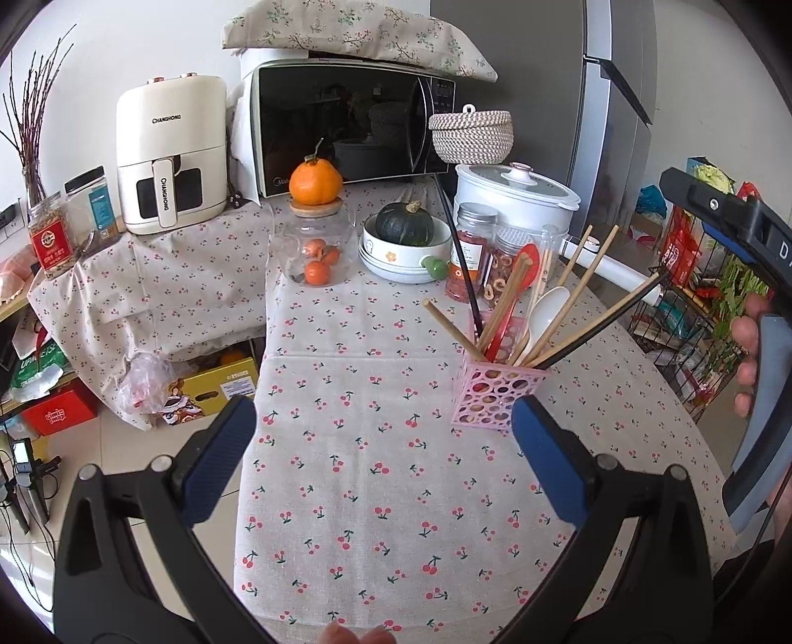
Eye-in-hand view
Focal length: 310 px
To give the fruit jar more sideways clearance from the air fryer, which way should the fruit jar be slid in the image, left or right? right
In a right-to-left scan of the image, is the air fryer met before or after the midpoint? after
